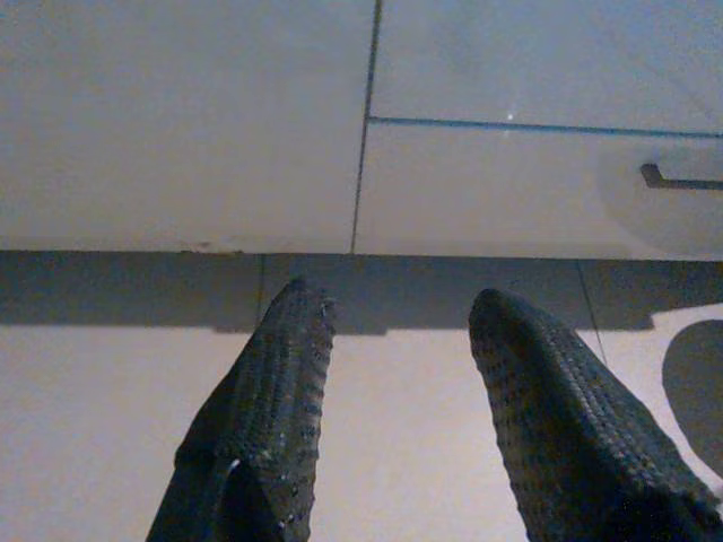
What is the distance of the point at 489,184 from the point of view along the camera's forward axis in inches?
23.03

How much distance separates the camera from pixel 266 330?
0.08 m

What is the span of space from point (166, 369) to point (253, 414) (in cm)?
68.4

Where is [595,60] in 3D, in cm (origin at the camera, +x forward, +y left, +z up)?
(43.0, -21.7, 19.6)

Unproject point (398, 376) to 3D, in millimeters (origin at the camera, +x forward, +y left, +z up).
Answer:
(716, -51, -166)

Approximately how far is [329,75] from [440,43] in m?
0.10

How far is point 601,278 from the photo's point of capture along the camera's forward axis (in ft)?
2.71

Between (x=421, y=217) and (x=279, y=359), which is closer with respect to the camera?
(x=279, y=359)

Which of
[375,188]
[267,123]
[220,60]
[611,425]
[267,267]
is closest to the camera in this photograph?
[611,425]

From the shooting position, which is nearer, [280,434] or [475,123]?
[280,434]

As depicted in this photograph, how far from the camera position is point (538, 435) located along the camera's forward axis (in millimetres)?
70

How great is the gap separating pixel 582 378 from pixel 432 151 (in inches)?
19.19

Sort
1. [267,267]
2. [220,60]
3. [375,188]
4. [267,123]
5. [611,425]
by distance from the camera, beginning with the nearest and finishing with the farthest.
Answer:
[611,425]
[220,60]
[267,123]
[375,188]
[267,267]

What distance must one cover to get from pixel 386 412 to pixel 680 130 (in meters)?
0.52

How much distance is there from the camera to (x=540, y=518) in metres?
0.07

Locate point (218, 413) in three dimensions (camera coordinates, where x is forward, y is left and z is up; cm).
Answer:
(6.5, 2.1, -2.0)

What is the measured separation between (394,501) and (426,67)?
1.800 ft

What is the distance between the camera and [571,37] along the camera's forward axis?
1.341 feet

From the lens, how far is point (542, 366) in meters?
0.07

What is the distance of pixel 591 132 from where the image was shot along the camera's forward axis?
20.22 inches

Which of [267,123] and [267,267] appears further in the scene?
[267,267]

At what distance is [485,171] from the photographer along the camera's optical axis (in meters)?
0.56

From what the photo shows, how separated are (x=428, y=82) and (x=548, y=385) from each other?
16.75 inches
